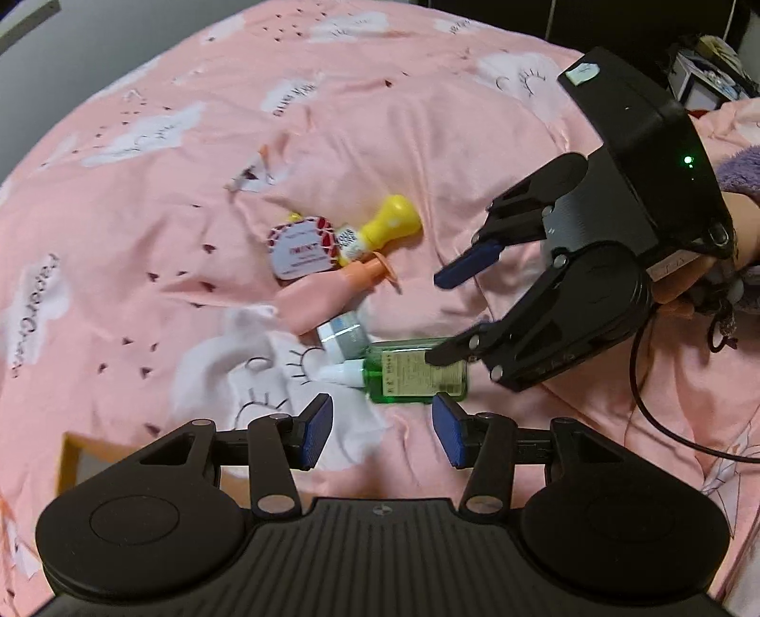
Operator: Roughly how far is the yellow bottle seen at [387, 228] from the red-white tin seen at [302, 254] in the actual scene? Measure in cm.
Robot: Best guess: 7.5 cm.
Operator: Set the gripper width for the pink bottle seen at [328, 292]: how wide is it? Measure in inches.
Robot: 1.5 in or so.
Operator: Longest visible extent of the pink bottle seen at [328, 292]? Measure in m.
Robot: Best guess, 0.099 m.
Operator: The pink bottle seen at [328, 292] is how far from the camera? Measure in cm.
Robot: I'd estimate 28.8 cm.
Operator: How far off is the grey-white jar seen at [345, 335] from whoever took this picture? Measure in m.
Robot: 0.278 m.
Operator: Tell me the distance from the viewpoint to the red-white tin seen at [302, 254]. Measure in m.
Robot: 0.288 m from the camera.
